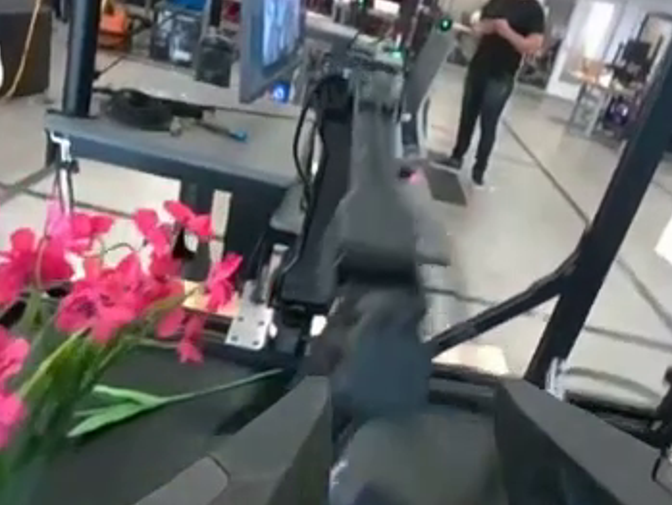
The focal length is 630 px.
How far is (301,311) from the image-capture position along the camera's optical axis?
2.788 feet

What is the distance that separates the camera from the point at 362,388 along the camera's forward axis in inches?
15.36

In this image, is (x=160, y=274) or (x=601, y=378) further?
(x=601, y=378)

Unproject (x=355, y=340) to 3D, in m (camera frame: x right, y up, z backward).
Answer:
(0.013, -0.056, -0.395)

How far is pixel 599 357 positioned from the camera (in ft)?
9.85

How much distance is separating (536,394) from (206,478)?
53 mm

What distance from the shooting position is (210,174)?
1132 millimetres

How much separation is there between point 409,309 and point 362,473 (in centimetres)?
37.8

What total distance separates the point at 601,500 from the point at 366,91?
0.56m

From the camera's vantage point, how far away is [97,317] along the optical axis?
366mm

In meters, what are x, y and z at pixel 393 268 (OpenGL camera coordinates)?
(0.042, -0.012, -0.449)

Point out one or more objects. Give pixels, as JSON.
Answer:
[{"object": "person", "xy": [511, 29]}]

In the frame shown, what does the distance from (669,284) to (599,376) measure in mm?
3569

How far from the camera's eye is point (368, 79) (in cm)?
59.8

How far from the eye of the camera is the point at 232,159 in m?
1.16

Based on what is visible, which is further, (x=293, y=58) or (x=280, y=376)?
(x=293, y=58)

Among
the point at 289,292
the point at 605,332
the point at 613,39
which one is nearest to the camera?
the point at 289,292

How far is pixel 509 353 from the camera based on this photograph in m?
1.00
